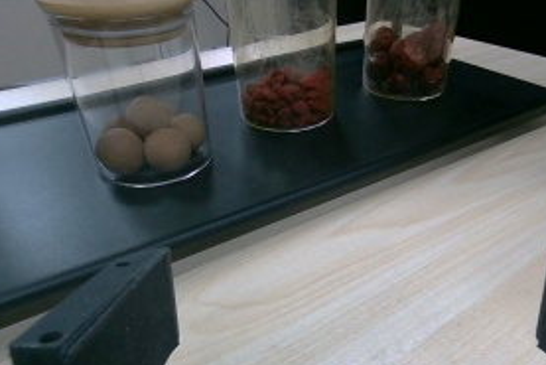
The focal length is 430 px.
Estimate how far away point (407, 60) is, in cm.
30.0
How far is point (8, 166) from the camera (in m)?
0.240
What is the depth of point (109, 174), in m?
0.221
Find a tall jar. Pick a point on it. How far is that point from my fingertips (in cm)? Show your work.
Where the fingertips would meet: at (359, 263), depth ≈ 11.4 cm
Tall jar: at (125, 36), depth ≈ 18.0 cm
Ahead = object depth - fingertip depth = 18.0 - 11.4 = 6.6 cm
Right of the fingertips ≈ -9.3 cm
Down from the fingertips ≈ -9.1 cm
Total distance = √(ahead² + right² + down²) = √(6.6² + (-9.3)² + (-9.1)²) = 14.6 cm
